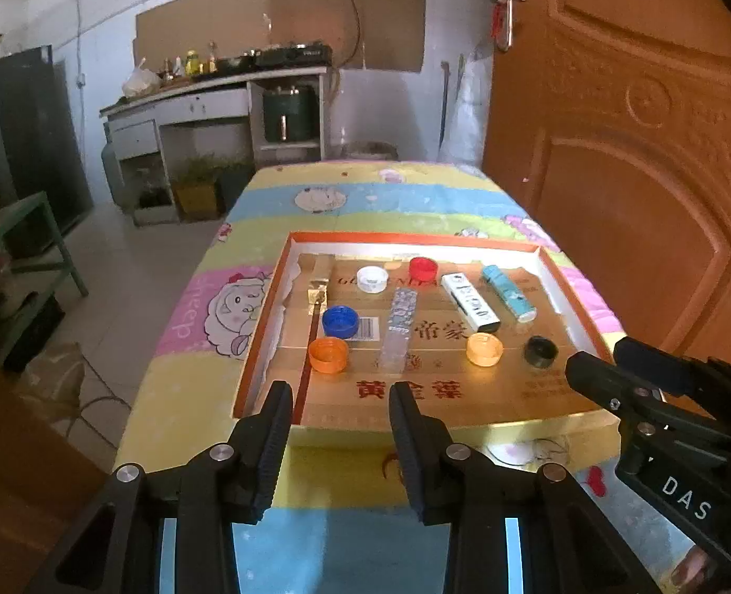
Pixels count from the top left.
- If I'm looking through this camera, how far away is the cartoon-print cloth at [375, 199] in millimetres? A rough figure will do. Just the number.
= 503
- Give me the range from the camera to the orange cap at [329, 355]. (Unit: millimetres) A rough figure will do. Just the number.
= 247
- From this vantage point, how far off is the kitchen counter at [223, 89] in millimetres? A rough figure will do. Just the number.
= 1143
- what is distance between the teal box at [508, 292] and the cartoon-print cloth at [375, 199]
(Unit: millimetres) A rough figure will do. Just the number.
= 277
